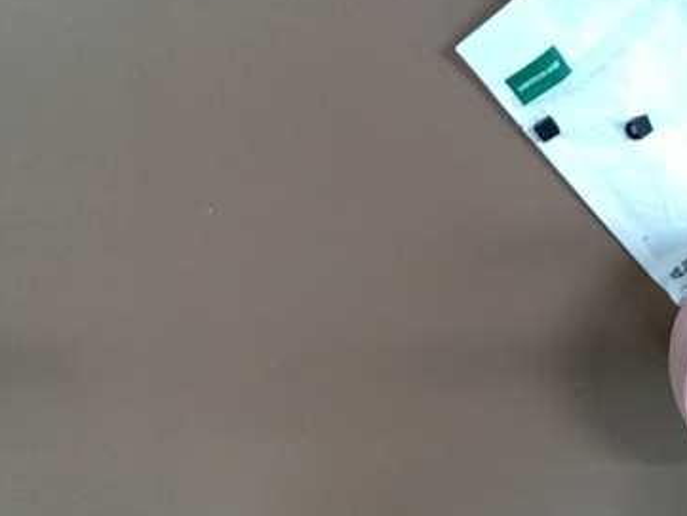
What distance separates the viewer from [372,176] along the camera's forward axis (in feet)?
1.756

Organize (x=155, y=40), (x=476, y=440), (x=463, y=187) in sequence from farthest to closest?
(x=476, y=440)
(x=463, y=187)
(x=155, y=40)

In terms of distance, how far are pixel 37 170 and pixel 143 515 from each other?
0.294 meters

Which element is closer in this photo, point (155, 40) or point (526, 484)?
point (155, 40)

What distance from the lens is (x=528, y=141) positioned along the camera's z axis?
0.532m

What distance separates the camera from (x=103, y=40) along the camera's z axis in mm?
503

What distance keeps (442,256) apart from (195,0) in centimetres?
24.9

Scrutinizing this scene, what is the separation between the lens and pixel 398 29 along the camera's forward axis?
1.668 ft

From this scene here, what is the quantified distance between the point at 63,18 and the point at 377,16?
21.1 cm

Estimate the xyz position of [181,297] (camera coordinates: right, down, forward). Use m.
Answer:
(-0.122, 0.031, 0.555)

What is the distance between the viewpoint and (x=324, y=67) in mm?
514

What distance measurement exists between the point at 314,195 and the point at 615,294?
0.243 meters

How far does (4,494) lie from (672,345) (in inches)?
21.31

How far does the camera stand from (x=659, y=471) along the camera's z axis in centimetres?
61.2

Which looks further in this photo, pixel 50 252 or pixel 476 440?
pixel 476 440

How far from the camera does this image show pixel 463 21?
50.9 centimetres

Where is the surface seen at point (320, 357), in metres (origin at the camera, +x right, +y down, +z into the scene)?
(-0.018, 0.078, 0.572)

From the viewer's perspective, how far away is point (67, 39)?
0.502m

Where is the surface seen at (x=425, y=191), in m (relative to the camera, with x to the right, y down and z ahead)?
(0.059, -0.048, 0.540)

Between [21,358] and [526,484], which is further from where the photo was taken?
[526,484]

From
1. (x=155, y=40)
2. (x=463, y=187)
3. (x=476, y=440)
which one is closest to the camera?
(x=155, y=40)

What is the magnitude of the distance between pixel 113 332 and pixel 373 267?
20.5 cm

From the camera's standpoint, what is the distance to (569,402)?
23.28 inches
